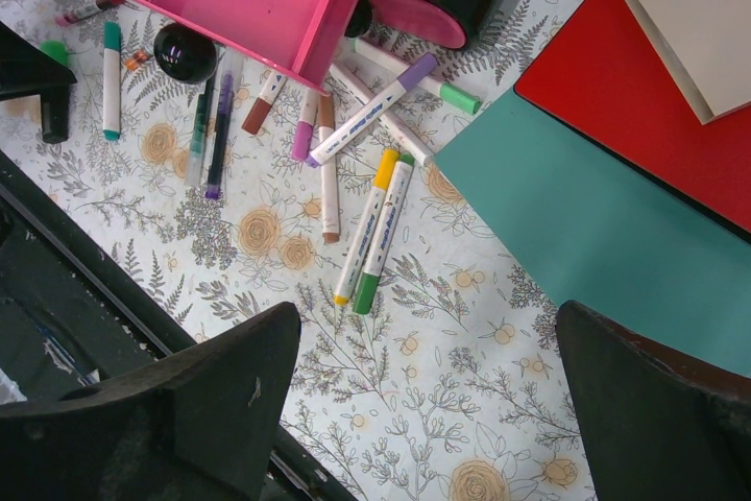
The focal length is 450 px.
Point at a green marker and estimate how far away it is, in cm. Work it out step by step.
Pixel: (387, 223)
Opposite edges: (359, 313), (408, 154)
Apparent span = sqrt((408 - 359)^2 + (313 - 154)^2) = 166 px
True span ≈ 12.5 cm
Depth = focal length * true span / apparent span = 450 * 12.5 / 166 = 33.9 cm
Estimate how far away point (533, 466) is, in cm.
29.3
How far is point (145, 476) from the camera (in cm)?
6.9
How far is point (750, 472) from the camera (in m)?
0.060
